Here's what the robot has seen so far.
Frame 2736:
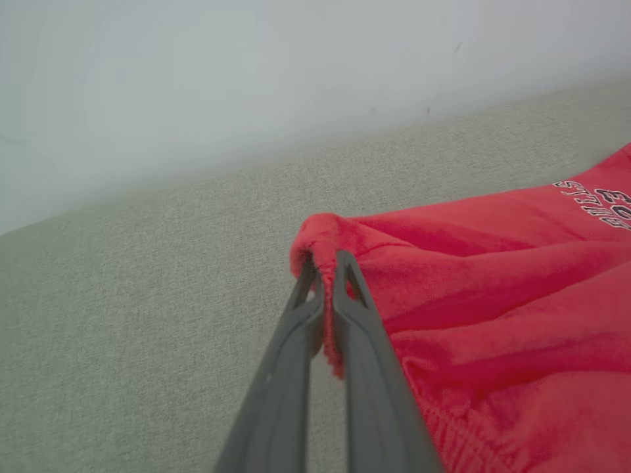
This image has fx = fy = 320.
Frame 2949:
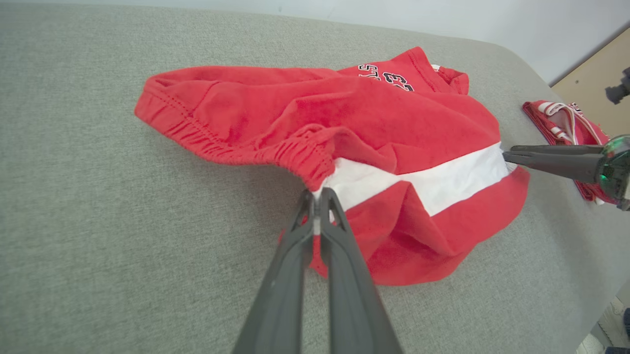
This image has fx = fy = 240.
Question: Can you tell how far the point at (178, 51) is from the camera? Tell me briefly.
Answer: Estimated at 20.2 cm.

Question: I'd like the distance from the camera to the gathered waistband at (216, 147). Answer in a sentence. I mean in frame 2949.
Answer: It's 13.1 cm away.

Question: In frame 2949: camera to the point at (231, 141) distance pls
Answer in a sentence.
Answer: It's 13.8 cm away.

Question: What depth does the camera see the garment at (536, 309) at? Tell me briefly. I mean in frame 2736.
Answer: Roughly 15.3 cm from the viewpoint.

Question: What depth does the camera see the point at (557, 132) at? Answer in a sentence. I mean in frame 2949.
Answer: The camera is 31.0 cm from the point at (557, 132).

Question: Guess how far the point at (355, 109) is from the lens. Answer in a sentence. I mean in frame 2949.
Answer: I'd say 17.8 cm.

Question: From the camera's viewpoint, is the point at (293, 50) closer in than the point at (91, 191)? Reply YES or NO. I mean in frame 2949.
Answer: NO

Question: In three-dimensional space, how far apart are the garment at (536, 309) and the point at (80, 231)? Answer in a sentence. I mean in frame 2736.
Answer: I'd say 34.2 cm.

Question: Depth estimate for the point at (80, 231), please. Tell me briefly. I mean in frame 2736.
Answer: Looks like 28.2 cm.

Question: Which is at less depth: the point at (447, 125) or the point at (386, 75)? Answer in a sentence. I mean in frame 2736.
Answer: That would be the point at (447, 125).

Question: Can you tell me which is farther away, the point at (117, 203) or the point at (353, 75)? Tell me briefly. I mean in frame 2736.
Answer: The point at (353, 75), by depth.

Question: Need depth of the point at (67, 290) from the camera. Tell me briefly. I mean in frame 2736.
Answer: Roughly 23.8 cm.

